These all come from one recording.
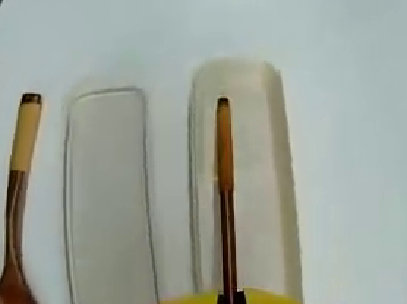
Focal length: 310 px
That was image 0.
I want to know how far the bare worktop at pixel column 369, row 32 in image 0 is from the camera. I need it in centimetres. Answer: 22.1cm.
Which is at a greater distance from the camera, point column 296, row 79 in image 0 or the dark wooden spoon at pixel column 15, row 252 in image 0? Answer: Point column 296, row 79 in image 0.
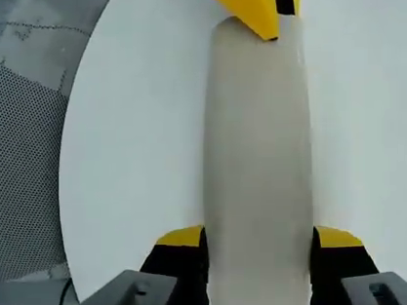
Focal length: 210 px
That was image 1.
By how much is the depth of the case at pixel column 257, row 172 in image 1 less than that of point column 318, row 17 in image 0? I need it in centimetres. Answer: 12.7cm.
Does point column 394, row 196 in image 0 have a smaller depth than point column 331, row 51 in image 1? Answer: No.
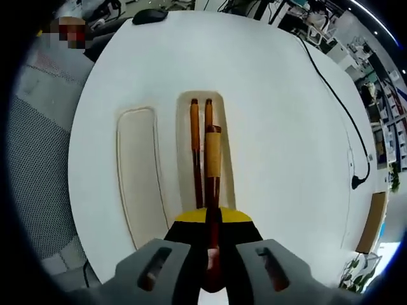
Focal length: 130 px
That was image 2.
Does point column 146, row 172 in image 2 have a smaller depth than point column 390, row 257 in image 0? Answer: Yes.
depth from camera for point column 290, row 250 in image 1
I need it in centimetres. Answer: 8.6cm.
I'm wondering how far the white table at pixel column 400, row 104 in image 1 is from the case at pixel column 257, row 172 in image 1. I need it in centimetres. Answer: 12.3cm.
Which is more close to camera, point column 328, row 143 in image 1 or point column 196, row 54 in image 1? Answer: Point column 328, row 143 in image 1.
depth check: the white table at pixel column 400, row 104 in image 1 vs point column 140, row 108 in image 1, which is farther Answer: Point column 140, row 108 in image 1.
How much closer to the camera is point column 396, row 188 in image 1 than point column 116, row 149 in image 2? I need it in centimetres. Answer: 4.2cm.
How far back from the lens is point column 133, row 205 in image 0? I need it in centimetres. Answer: 17.0cm.
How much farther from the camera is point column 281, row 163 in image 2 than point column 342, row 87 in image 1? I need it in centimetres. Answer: 4.9cm.
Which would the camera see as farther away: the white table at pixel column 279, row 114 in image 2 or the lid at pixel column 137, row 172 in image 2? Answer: The white table.
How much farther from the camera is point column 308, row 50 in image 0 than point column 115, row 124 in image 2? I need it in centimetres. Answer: 6.9cm.
